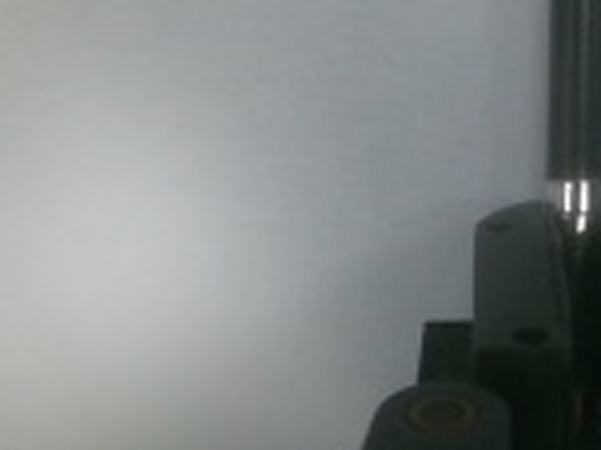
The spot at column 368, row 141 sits 4.3 inches from the camera.
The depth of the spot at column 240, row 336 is 4.6 inches.
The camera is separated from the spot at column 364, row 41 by 4.3 inches.
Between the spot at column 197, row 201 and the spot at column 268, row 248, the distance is 0.4 inches.
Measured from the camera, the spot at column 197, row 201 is 4.6 inches away.
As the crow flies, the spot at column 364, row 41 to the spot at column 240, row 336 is 1.6 inches.
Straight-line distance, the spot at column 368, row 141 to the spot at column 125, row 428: 2.0 inches.
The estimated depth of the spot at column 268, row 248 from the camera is 4.5 inches.
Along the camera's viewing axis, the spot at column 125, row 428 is 4.8 inches out.
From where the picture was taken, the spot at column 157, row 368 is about 4.7 inches away.
